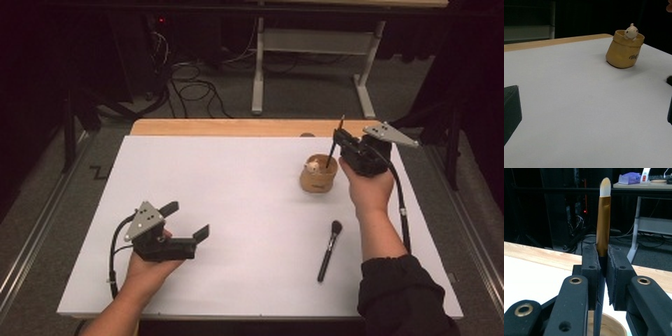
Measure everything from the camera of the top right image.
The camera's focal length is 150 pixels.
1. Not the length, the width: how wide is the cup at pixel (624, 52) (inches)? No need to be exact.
Best guess: 3 inches.
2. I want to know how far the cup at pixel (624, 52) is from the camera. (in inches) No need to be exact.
14 inches or so.
